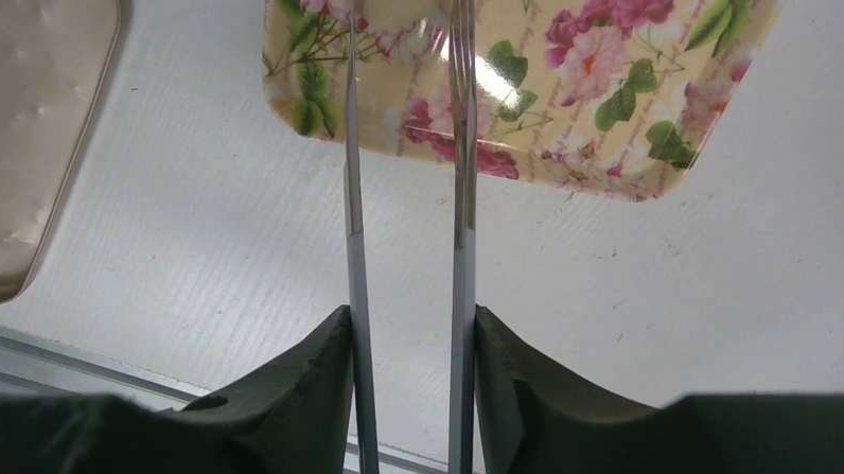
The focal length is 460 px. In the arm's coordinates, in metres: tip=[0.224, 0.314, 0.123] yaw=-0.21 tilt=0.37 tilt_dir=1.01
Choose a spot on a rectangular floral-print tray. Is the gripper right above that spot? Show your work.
Rectangular floral-print tray: pixel (610, 74)
Where the gripper would land: (390, 191)
Error right in the image ≈ 0.107 m
Error up in the image ≈ 0.055 m
Image right, in the arm's axes = (cos(yaw), sin(yaw)) = (cos(-0.21), sin(-0.21)) = (0.978, -0.208)
Image up, in the arm's axes = (-sin(yaw), cos(yaw)) = (0.208, 0.978)
Move = error right · image right + error up · image up = 0.107 · (0.978, -0.208) + 0.055 · (0.208, 0.978) = (0.116, 0.032) m
Goal = tip + move = (0.224, 0.314) + (0.116, 0.032) = (0.340, 0.346) m
Length of the move = √(0.116² + 0.032²) = 0.120 m
Lined up (within 0.02 m)? 0.120 ≥ 0.02, so no
